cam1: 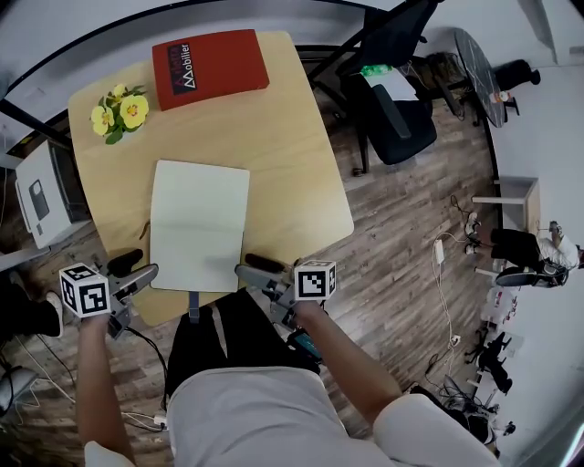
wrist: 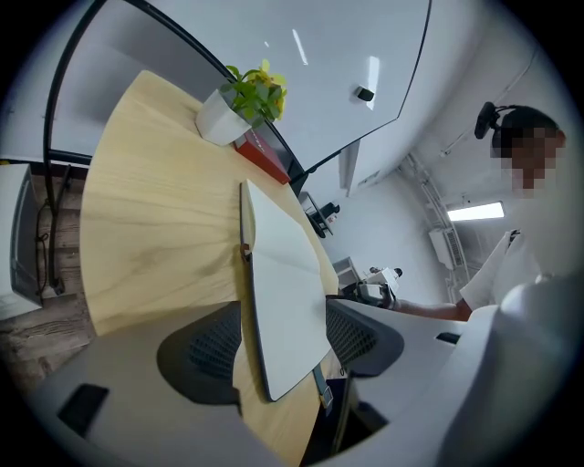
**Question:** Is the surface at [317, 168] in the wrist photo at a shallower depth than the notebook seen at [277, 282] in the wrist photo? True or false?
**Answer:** false

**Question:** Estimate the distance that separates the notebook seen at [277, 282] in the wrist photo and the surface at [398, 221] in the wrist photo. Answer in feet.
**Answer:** I'd say 13 ft.

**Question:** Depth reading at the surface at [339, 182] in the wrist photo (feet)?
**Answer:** Maybe 8 ft.

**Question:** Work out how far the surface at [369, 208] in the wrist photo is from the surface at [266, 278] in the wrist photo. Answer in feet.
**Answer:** roughly 12 ft

